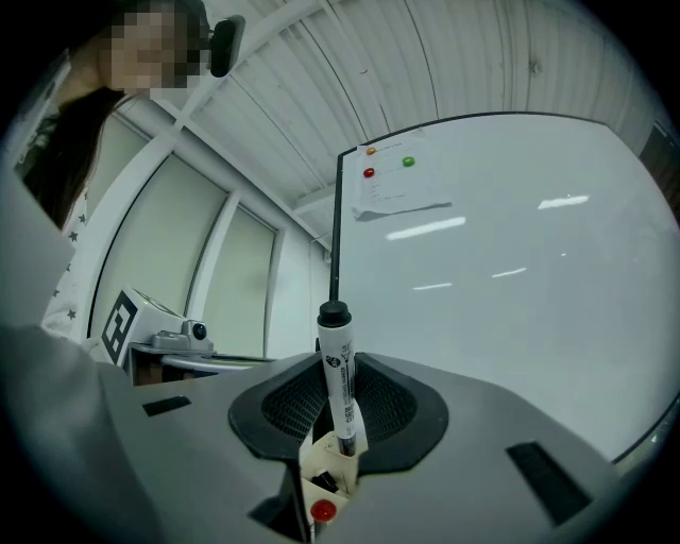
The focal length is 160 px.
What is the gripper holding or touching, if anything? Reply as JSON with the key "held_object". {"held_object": "white marker with a black cap"}
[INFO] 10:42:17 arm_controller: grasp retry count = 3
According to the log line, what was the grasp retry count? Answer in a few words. 3 retries
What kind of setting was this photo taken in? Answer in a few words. An indoor room with a whiteboard
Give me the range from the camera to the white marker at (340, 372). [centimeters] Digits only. 9.1
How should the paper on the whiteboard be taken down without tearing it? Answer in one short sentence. Remove the round magnets first, then lift the sheet away gently.
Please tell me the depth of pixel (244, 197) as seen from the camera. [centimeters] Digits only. 113.2
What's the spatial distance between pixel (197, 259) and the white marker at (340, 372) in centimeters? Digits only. 125.5
